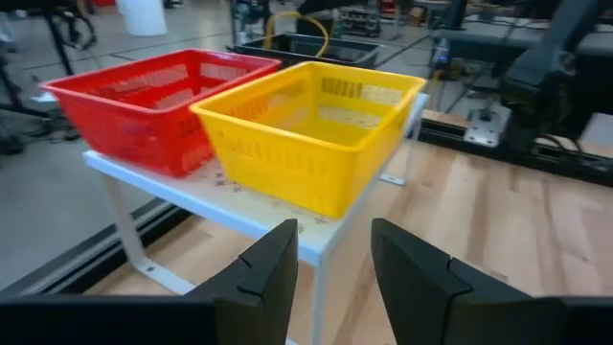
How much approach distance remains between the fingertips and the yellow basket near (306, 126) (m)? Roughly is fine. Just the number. 0.20
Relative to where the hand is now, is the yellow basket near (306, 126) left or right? left
